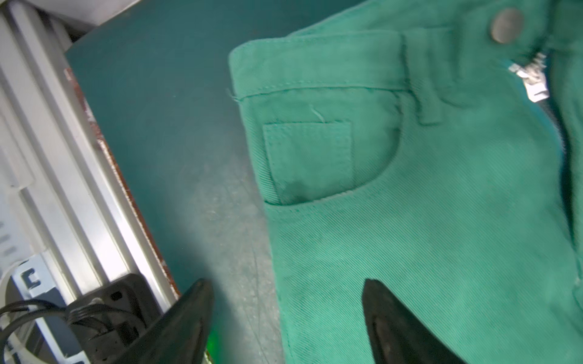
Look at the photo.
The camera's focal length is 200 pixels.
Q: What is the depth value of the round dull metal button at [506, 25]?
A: 12 cm.
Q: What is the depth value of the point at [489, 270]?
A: 13 cm.
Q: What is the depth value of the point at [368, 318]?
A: 9 cm.
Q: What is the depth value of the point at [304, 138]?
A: 14 cm.
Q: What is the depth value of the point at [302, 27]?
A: 13 cm.
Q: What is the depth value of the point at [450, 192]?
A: 13 cm.
